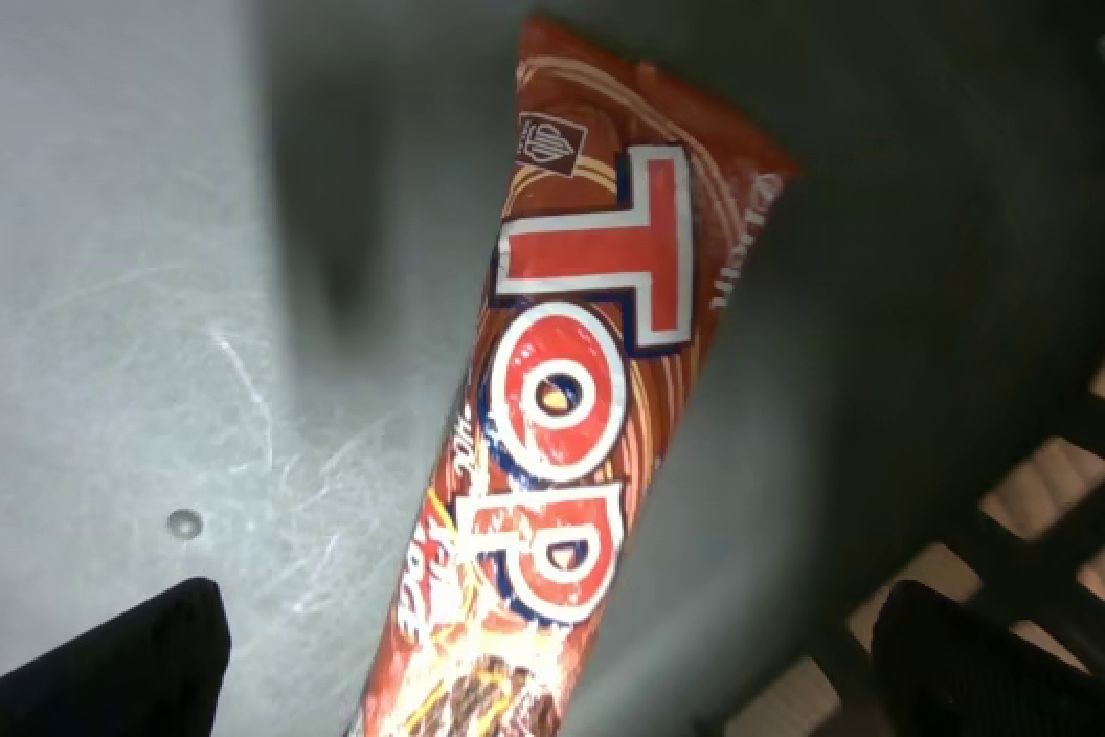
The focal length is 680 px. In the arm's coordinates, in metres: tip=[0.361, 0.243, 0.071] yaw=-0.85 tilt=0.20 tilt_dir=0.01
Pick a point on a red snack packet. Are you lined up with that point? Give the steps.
Red snack packet: pixel (649, 176)
Going straight down, the gripper lands at: (517, 508)
Error right in the image: about 0.022 m
Error up in the image: about 0.060 m
Image right, in the arm's axes = (cos(yaw), sin(yaw)) = (cos(-0.85), sin(-0.85)) = (0.660, -0.751)
Image up, in the arm's axes = (-sin(yaw), cos(yaw)) = (0.751, 0.660)
Move = error right * image right + error up * image up = 0.022 * (0.660, -0.751) + 0.060 * (0.751, 0.660) = (0.060, 0.023) m
Target = tip + move = (0.361, 0.243) + (0.060, 0.023) = (0.421, 0.266) m
Length of the move = sqrt(0.060^2 + 0.023^2) = 0.064 m
Lined up (within 0.02 m)? 0.064 >= 0.02, so no
